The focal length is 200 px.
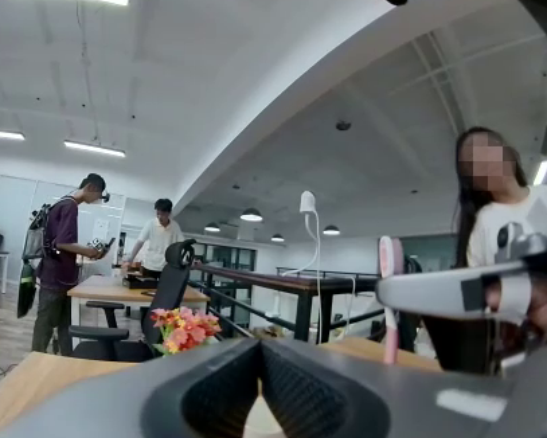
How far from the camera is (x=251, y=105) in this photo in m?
1.673

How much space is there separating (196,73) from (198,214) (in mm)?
4371

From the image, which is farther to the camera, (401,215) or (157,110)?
(401,215)

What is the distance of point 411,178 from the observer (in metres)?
4.540

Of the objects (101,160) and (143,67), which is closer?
(143,67)

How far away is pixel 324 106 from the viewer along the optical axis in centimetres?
286.7

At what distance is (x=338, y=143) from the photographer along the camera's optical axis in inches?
144.33

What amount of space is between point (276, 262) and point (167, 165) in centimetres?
462.9

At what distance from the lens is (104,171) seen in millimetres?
3640

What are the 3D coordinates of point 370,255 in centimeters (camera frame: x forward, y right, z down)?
(548.8, 276.0, 101.0)

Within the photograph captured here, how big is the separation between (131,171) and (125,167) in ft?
0.518

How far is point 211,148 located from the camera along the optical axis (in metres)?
2.456

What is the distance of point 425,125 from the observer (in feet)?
9.584

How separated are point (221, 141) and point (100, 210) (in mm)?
3458

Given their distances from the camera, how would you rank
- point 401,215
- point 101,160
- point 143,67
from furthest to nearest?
point 401,215, point 101,160, point 143,67

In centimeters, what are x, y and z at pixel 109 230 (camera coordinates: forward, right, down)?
(356.2, -350.6, 18.5)

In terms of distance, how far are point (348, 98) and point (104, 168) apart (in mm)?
4966

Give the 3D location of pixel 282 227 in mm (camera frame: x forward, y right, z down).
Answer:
(7178, 338, 306)

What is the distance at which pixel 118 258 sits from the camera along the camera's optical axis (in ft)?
11.935

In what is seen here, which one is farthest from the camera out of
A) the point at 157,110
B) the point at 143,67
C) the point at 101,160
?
the point at 101,160

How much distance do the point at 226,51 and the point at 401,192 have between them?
17.379 feet

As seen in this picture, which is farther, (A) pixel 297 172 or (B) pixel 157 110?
(A) pixel 297 172

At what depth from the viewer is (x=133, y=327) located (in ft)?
7.015
